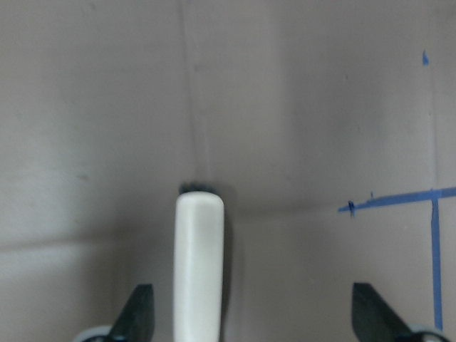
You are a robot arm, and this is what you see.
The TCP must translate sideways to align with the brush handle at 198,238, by 3.8 centimeters to the left.
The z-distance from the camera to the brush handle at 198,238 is 26.5 centimeters.
